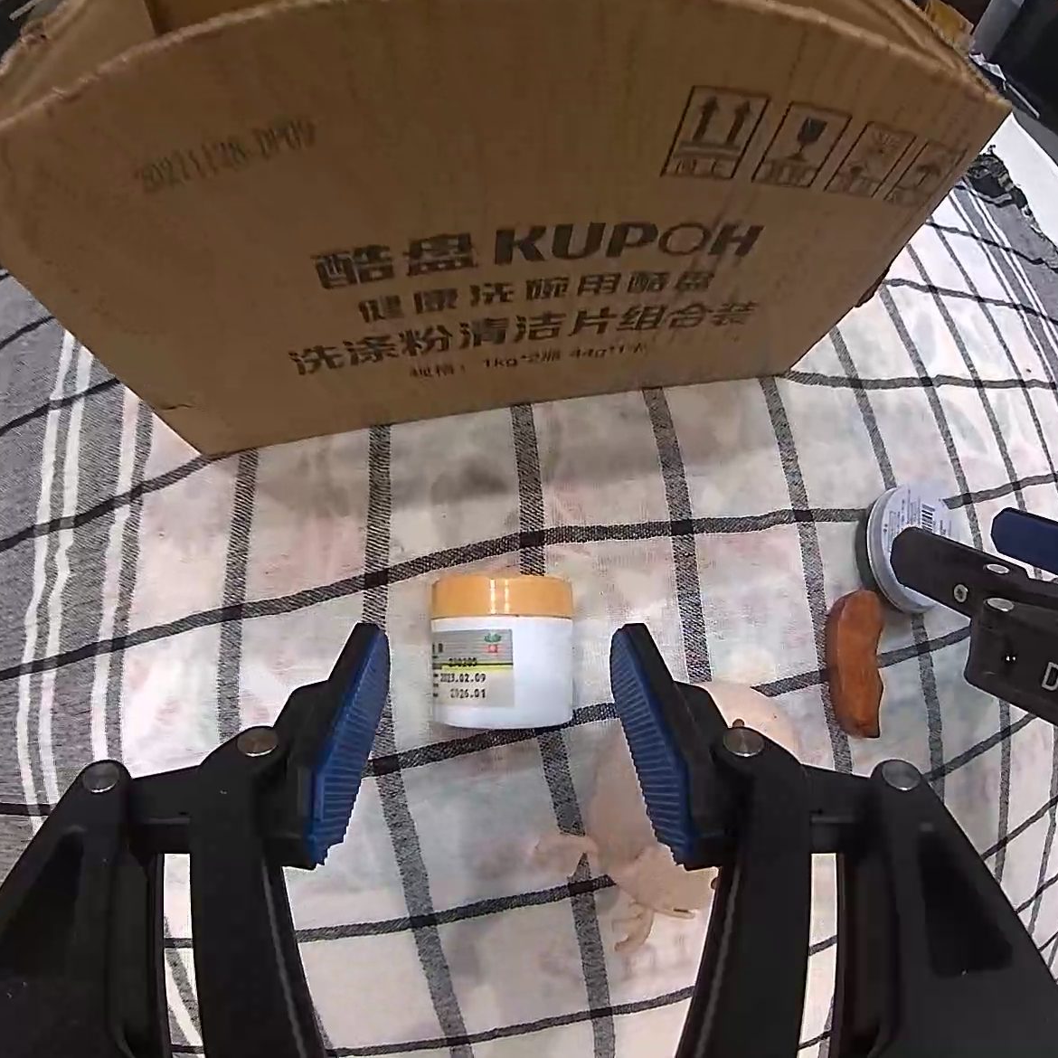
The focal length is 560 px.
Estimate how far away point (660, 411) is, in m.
0.198
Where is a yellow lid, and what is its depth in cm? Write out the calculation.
Position in the image: (452, 594)
Opposite edges: (431, 596), (571, 596)
Apparent size = 571 - 431 = 140 px
Real size ~ 3.7 cm
Depth = focal length * real size / apparent size = 560 * 3.7 / 140 = 14.8 cm
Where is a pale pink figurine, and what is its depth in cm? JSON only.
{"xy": [618, 844], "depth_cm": 12.5}
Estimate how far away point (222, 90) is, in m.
0.059
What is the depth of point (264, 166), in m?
0.076
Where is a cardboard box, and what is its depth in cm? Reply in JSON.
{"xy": [326, 162], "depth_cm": 7.9}
